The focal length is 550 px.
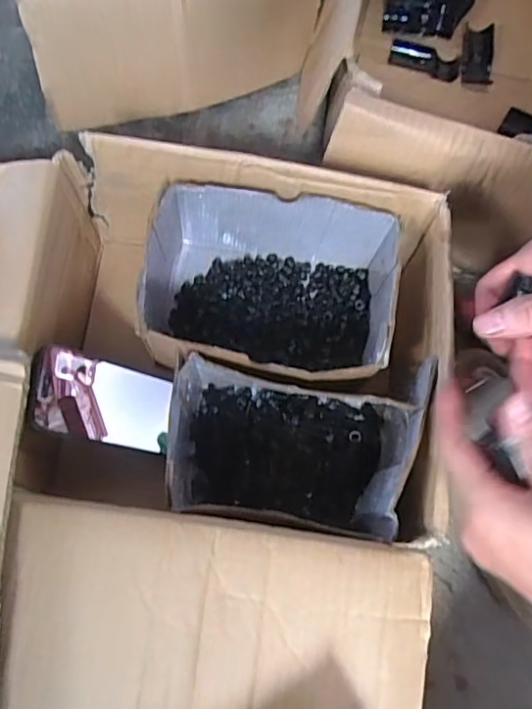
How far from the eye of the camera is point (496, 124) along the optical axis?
2.218 ft

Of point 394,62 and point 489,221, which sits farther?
point 394,62

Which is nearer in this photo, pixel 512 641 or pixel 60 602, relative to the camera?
pixel 60 602

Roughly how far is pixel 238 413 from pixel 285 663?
0.226 meters

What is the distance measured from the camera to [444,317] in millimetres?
439

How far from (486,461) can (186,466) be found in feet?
0.905

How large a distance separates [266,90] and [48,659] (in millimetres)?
615

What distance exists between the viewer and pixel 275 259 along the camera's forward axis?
0.567 meters

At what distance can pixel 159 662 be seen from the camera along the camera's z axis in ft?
1.104

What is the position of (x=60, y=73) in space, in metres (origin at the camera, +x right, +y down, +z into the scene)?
(-0.209, -0.283, 0.572)

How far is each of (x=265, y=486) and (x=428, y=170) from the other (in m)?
0.320

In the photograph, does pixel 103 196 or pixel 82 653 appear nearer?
pixel 82 653

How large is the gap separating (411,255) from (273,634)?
355mm

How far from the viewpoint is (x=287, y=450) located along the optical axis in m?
0.489

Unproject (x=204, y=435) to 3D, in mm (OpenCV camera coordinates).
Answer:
(-58, 76, 508)

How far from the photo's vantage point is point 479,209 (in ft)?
1.763

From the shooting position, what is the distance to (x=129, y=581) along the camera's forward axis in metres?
0.347

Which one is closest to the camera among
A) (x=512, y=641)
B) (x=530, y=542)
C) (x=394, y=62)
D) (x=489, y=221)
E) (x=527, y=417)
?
(x=530, y=542)

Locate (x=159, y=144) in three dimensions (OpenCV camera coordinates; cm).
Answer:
(-8.9, -17.3, 46.8)

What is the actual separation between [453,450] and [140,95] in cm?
50.0

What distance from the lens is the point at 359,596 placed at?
0.357m

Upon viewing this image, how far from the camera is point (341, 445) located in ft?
1.638

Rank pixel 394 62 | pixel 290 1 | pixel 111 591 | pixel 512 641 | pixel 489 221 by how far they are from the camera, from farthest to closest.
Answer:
1. pixel 394 62
2. pixel 290 1
3. pixel 489 221
4. pixel 512 641
5. pixel 111 591
